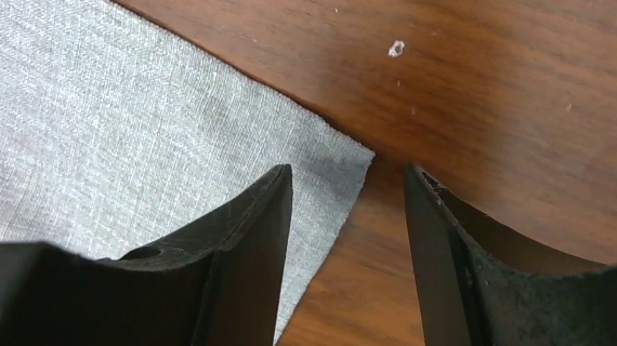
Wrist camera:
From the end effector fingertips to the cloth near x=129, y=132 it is 0.09 meters.
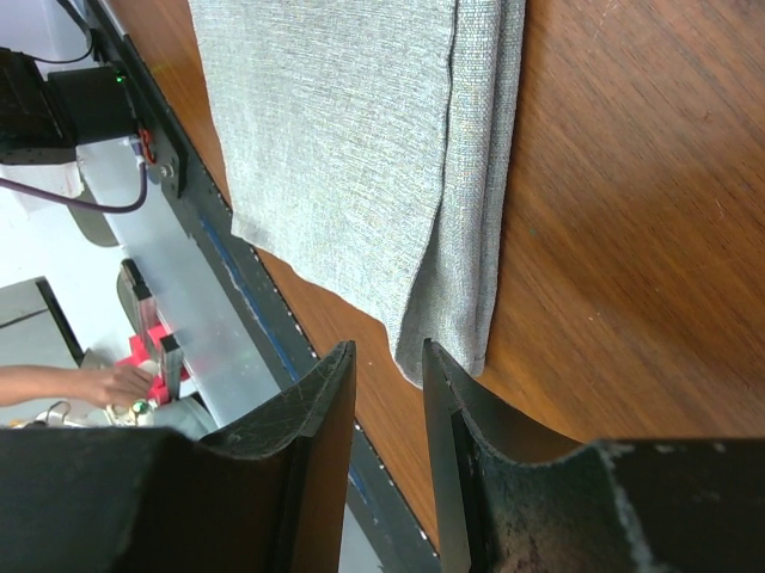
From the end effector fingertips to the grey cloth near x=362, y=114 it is 0.11 meters.
